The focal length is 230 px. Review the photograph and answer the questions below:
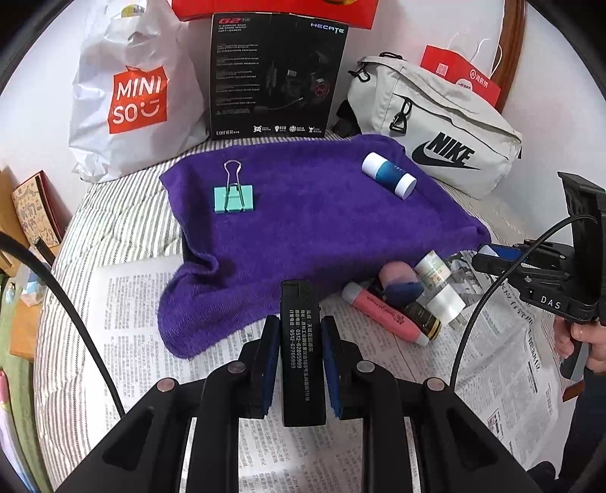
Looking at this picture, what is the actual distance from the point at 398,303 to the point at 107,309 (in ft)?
0.845

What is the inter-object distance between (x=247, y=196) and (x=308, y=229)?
7.4 cm

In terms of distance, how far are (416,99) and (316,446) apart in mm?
466

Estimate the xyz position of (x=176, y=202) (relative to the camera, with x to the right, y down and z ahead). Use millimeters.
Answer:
(-118, -58, 195)

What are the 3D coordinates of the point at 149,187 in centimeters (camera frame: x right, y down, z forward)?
(-20.6, -10.4, 25.9)

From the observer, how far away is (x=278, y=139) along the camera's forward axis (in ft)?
1.211

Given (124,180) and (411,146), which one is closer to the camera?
(124,180)

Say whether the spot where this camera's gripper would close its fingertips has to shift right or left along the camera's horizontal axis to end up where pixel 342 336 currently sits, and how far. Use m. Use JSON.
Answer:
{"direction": "right", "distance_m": 0.035}

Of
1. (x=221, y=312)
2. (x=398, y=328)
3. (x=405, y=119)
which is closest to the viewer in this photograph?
(x=221, y=312)

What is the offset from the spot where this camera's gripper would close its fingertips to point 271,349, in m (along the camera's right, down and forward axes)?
(-0.011, 0.001, -0.040)

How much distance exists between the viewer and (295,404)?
0.096m

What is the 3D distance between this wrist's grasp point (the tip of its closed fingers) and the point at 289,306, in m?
0.017

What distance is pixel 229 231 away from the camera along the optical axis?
0.219 metres

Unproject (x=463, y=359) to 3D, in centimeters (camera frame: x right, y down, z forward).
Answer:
(15.5, 9.1, 16.6)

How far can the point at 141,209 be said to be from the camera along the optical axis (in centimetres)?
23.2

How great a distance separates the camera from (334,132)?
16.72 inches

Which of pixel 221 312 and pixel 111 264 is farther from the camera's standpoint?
pixel 111 264

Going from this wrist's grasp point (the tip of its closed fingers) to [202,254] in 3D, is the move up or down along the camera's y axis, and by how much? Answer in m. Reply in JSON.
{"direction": "up", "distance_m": 0.042}

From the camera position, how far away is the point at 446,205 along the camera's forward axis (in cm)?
27.0

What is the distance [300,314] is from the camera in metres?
0.118

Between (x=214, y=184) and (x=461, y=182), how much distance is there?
0.429 metres

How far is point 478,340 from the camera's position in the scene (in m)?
0.179

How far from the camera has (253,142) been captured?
0.354m

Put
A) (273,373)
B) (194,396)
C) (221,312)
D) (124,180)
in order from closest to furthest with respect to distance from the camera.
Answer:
(194,396) < (273,373) < (221,312) < (124,180)

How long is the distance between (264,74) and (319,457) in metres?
0.454

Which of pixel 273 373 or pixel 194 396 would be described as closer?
pixel 194 396

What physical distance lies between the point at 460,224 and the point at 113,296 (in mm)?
399
